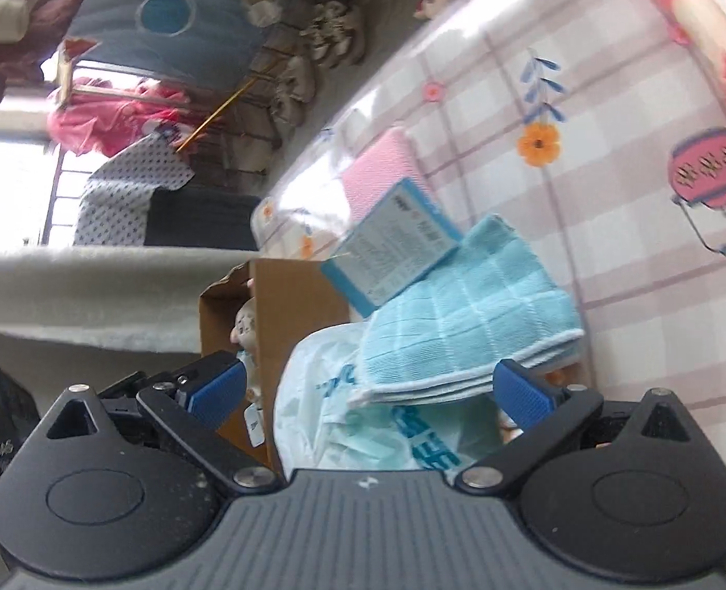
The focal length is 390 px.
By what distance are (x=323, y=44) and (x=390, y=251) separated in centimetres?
122.9

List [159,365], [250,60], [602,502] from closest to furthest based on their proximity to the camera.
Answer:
[602,502], [159,365], [250,60]

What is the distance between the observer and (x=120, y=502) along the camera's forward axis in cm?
4.5

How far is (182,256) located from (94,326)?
12.97 inches

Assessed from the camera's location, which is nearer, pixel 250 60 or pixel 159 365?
pixel 159 365

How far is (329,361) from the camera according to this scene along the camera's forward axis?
1.071 feet

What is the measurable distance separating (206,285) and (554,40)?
1.043 meters

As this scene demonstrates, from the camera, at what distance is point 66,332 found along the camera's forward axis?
808mm

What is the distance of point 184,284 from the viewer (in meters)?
1.025

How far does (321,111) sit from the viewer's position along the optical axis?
1.344m

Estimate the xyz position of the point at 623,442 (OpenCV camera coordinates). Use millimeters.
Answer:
(50, 29, 59)

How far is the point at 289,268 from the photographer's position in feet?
1.437

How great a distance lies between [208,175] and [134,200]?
0.693 metres

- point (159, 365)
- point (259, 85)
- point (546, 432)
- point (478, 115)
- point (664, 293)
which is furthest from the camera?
point (259, 85)

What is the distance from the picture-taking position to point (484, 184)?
311 mm

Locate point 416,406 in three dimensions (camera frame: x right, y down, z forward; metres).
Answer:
(0.034, 0.072, 0.244)

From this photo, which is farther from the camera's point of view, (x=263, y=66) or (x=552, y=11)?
(x=263, y=66)

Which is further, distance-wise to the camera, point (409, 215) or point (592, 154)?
point (409, 215)

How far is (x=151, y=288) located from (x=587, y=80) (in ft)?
3.506

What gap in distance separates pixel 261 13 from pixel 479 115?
127.5cm

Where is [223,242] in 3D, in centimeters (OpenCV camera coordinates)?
(-49.2, -18.1, 130.3)

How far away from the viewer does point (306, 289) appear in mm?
446

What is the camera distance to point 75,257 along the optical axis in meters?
0.839
